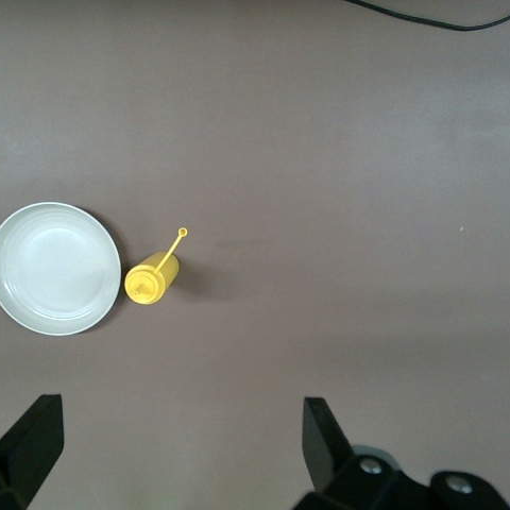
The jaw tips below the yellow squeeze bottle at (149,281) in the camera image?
yes

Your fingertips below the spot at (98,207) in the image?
yes

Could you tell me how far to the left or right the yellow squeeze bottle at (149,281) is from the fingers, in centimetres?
6.0 left

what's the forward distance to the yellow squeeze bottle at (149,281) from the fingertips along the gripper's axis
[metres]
0.305

